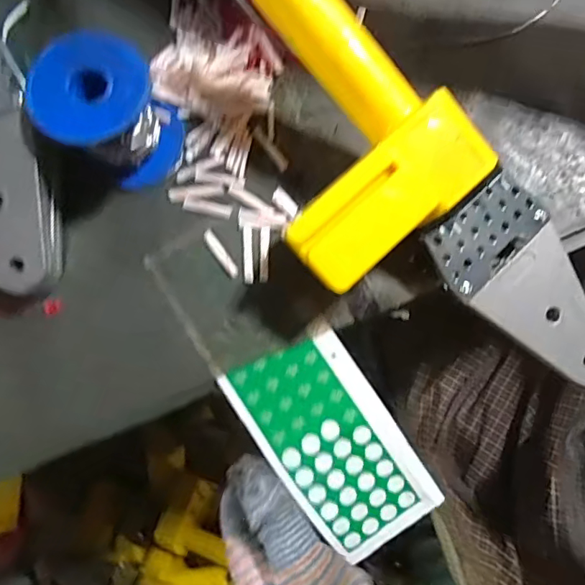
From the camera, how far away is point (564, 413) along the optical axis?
34.5 centimetres

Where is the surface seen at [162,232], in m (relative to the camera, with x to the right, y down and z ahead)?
(-0.078, -0.037, 0.311)

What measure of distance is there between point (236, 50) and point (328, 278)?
174 mm

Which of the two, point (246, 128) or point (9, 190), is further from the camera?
point (246, 128)

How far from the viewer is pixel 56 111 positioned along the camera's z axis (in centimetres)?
26.4

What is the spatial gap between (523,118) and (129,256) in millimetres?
258

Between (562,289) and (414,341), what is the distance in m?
0.205

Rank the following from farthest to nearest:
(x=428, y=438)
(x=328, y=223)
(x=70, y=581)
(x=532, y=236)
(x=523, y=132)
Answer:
(x=70, y=581) → (x=428, y=438) → (x=523, y=132) → (x=532, y=236) → (x=328, y=223)

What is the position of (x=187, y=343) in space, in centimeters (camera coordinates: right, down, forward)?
(-5.9, 2.9, 29.5)

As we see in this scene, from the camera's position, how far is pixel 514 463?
37.3 cm

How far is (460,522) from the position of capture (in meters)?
0.405

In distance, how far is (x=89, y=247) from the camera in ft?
1.012

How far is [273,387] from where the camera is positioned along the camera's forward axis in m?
0.292

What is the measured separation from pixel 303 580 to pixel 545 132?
284mm

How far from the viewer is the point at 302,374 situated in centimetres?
29.1

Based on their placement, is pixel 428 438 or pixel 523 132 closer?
pixel 523 132

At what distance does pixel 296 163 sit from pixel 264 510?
0.196 meters

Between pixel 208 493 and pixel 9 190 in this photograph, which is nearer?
pixel 9 190

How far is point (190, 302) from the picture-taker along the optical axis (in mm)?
300

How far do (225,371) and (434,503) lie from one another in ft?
0.480

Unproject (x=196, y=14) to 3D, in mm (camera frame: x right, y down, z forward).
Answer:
(-63, -184, 332)

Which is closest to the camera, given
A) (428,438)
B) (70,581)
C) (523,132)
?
(523,132)

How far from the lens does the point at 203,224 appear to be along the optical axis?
0.308 metres
